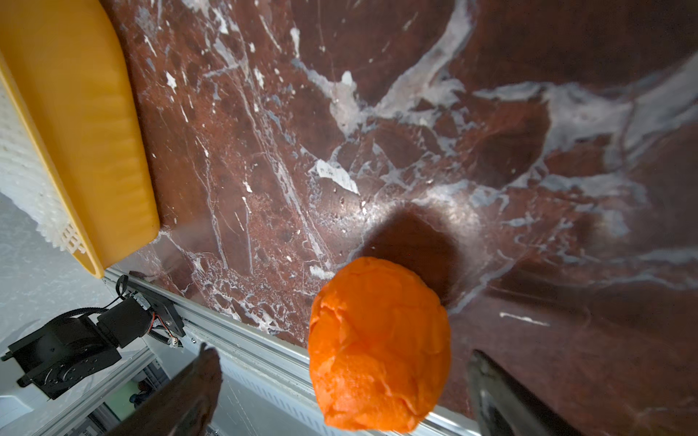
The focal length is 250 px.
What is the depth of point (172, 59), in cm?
15.5
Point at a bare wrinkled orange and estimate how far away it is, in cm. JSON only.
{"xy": [379, 339], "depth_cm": 8.7}
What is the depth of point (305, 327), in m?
0.210
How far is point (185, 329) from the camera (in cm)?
39.7
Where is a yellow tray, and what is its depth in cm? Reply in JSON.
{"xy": [64, 76], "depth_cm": 14.8}
